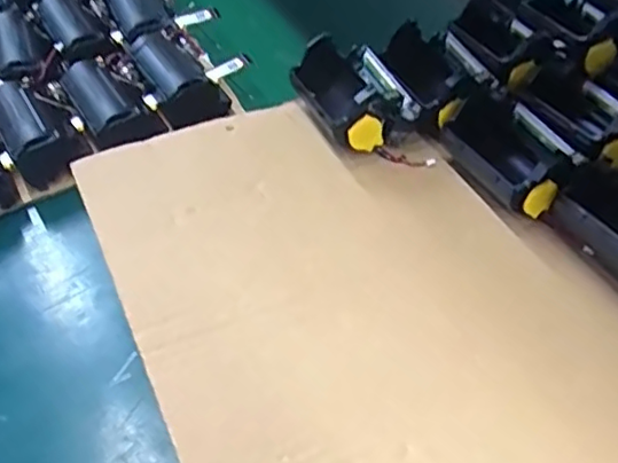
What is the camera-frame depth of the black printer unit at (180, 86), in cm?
46.0
